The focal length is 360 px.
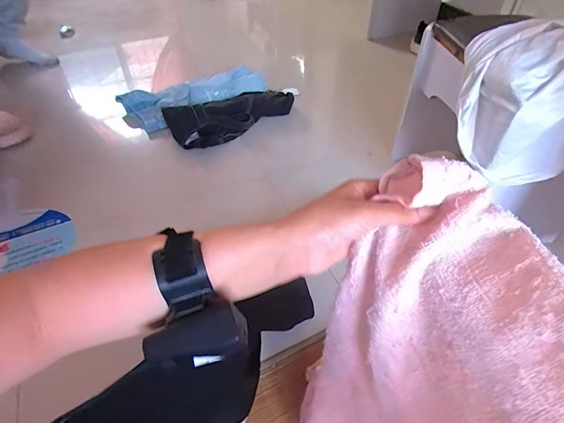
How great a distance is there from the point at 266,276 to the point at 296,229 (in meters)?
0.04

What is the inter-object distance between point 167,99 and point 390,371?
1.09 meters

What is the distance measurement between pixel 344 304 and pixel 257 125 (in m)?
0.92

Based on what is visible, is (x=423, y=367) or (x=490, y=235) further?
(x=423, y=367)

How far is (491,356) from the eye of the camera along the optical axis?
0.767 feet

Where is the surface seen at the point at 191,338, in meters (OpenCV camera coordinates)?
(-0.063, 0.089, 0.256)

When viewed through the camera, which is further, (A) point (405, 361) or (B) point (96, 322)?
(A) point (405, 361)

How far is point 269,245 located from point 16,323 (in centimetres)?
17.3

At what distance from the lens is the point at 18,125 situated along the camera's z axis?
1045 millimetres

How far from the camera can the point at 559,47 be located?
0.57m

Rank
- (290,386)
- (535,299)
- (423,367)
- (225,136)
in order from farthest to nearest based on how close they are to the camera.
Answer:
(225,136), (290,386), (423,367), (535,299)

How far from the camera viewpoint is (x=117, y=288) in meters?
0.26

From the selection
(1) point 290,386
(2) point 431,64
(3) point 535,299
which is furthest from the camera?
(2) point 431,64

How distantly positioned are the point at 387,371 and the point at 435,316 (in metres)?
0.08

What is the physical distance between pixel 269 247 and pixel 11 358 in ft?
0.61

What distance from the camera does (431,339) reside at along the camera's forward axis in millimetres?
284

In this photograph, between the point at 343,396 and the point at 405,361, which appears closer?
the point at 405,361

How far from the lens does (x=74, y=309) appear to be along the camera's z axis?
0.25 metres

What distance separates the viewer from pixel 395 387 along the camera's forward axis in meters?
0.32

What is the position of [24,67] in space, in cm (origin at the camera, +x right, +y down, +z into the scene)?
(-121.7, -68.4, 172.7)

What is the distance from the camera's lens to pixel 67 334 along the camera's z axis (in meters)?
0.25

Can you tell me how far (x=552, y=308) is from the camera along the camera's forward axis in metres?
0.21

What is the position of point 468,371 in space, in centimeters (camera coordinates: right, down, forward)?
(12.9, 11.0, 25.2)
